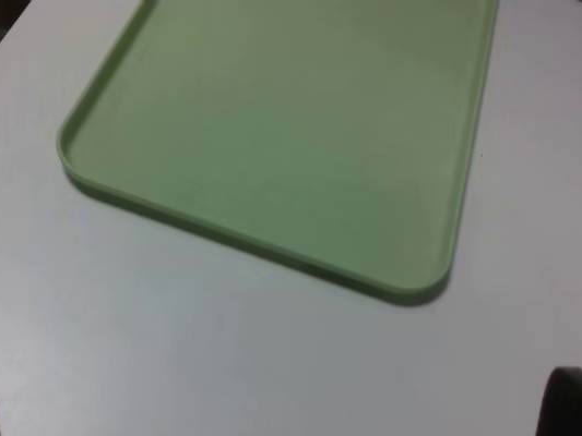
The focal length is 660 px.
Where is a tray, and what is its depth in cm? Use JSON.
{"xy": [293, 121], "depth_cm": 46.3}
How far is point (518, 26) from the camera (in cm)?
54.6
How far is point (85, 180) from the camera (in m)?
0.41
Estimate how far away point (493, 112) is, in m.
0.49
